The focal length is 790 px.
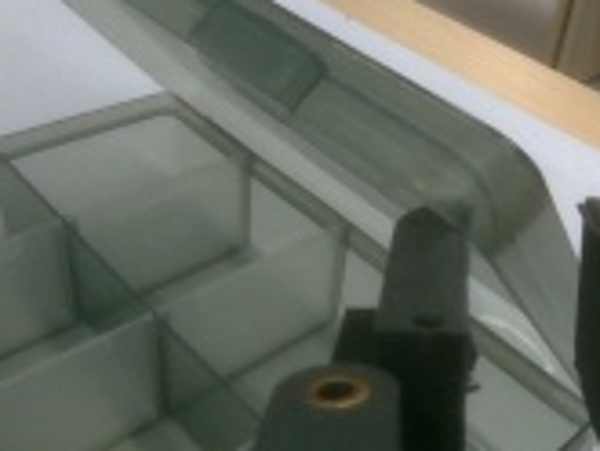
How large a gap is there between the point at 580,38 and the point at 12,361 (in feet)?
5.517

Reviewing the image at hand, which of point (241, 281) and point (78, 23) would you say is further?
point (78, 23)

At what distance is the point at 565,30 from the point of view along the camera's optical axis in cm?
167.6

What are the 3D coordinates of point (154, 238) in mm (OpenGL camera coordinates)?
(-45, -4, -270)

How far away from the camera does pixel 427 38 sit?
50.6cm

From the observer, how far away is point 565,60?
1725 millimetres

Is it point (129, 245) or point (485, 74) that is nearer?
point (129, 245)

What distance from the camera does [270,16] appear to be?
123 millimetres

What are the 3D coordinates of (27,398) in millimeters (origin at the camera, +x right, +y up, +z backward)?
(-62, -40, -201)

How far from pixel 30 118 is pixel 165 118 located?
85 millimetres

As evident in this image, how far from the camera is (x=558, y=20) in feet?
5.510

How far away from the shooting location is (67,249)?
246 mm

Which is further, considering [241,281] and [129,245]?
[129,245]

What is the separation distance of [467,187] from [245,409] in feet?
0.384

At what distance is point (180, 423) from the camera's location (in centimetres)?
23.5

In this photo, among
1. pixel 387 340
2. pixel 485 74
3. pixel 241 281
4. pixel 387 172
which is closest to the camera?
pixel 387 340

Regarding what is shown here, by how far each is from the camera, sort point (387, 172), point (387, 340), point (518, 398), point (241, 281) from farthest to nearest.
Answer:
point (241, 281), point (518, 398), point (387, 172), point (387, 340)

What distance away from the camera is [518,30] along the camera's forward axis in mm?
2009

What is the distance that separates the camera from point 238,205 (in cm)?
28.5

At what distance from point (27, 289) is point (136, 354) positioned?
49 millimetres

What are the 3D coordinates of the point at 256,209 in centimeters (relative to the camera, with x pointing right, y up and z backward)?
(-1.4, 0.6, -28.7)

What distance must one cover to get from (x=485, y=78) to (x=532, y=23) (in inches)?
68.30
